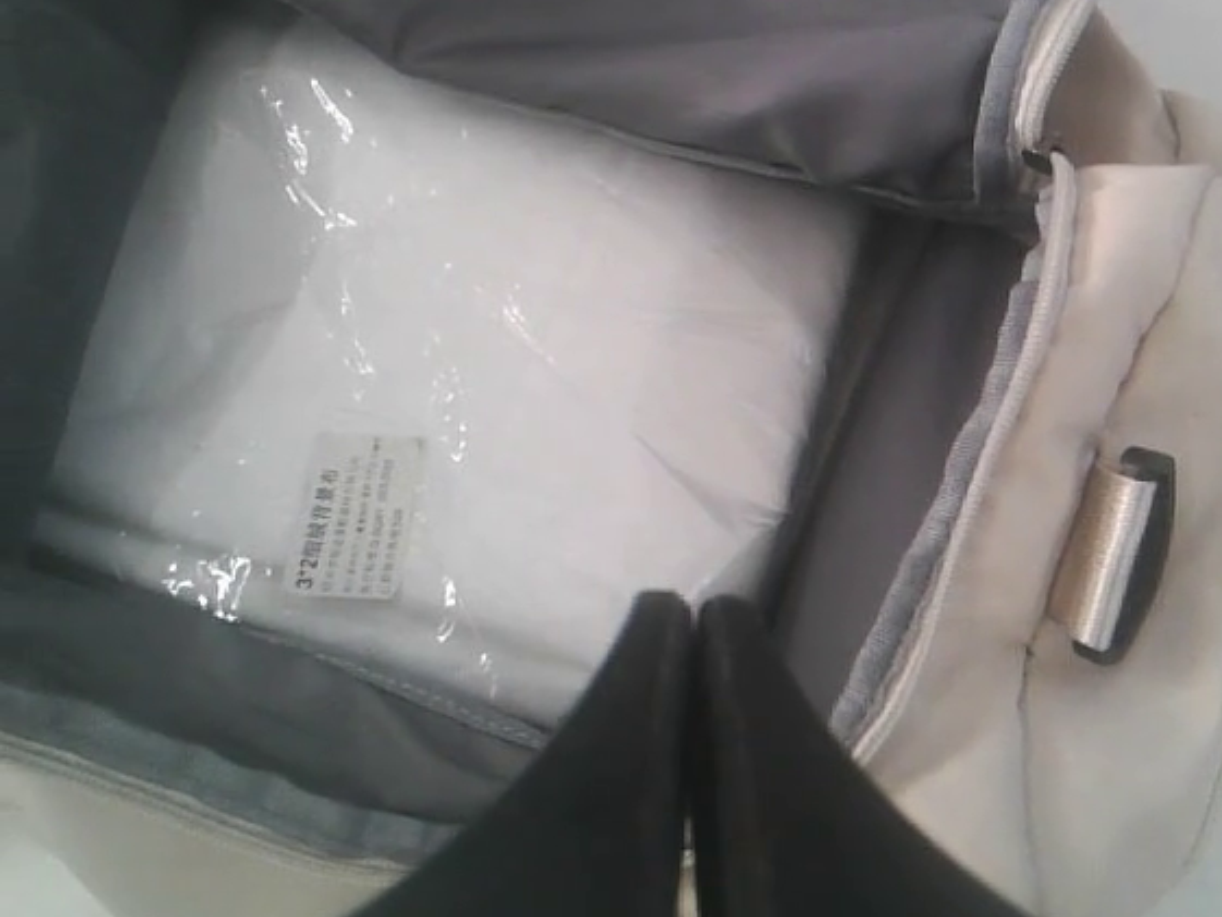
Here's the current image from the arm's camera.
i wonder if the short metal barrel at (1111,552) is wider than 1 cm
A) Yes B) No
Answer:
A
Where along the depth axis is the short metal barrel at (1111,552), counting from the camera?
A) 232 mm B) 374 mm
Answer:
A
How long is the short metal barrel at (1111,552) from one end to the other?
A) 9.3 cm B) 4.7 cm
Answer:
B
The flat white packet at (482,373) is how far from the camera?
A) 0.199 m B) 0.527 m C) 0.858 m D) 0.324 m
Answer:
D
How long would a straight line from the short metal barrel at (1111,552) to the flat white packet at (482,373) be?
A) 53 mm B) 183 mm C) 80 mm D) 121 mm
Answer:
B
